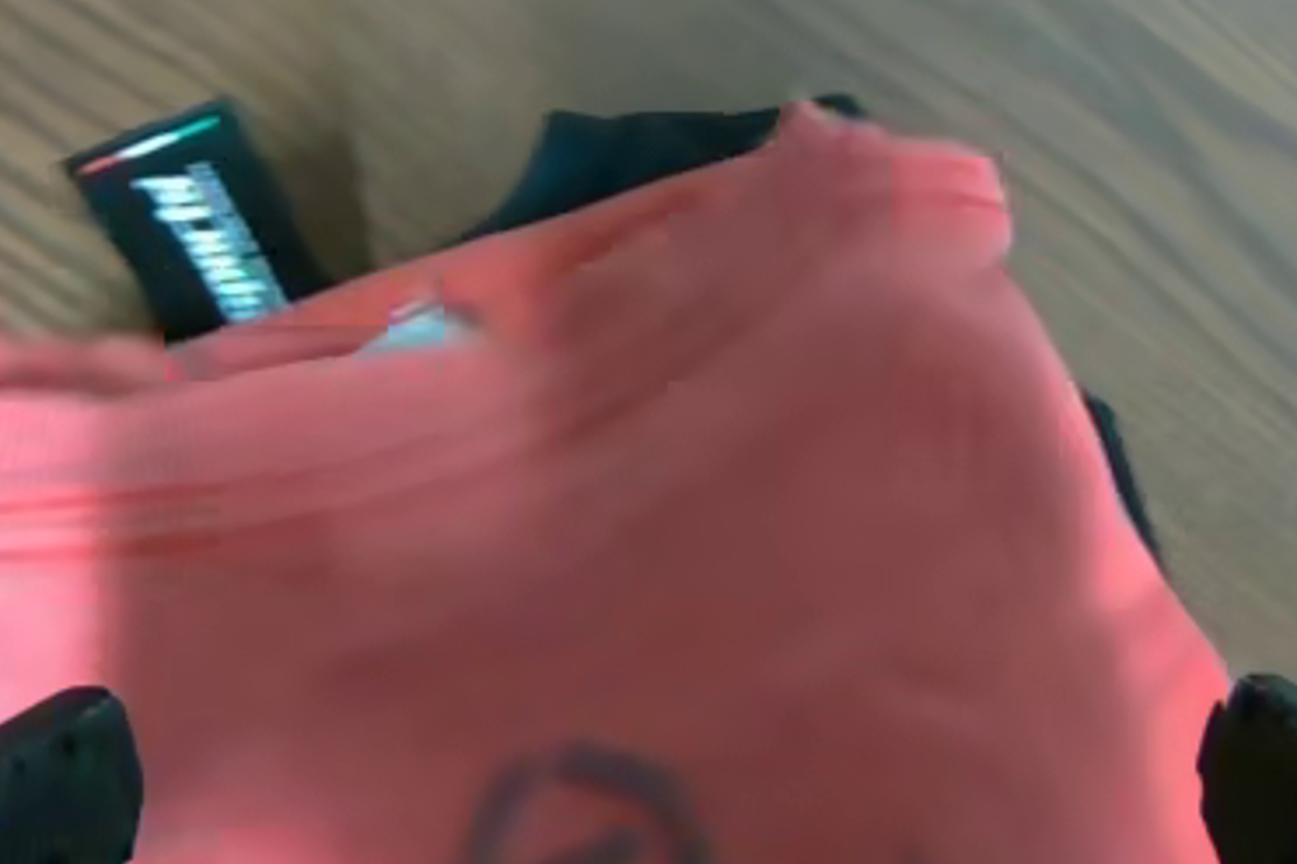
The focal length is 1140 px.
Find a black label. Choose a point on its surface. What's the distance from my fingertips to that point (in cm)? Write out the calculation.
Where the fingertips would meet: pixel (665, 744), depth ≈ 9.5 cm
Black label: pixel (197, 232), depth ≈ 24.2 cm
Forward = object depth − fingertip depth = 24.2 − 9.5 = 14.7 cm
Right of the fingertips ≈ -10.2 cm
Down from the fingertips ≈ -5.7 cm
Total distance = √(forward² + right² + down²) = √(14.7² + (-10.2)² + (-5.7)²) = 18.8 cm
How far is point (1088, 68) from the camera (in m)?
0.34
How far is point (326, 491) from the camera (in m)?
0.18
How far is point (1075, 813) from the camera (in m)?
0.18
